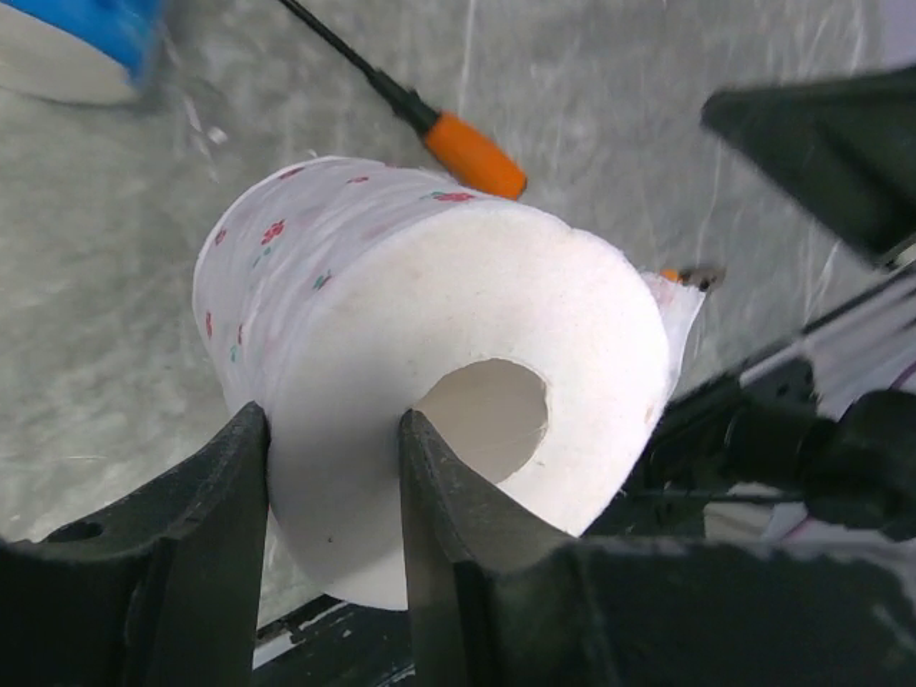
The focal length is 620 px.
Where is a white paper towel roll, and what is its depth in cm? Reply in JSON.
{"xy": [387, 282], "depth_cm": 12.4}
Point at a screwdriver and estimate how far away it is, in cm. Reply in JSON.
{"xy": [463, 149], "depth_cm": 33.8}
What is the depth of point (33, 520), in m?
0.286
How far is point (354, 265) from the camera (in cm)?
12.3
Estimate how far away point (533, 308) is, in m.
0.139
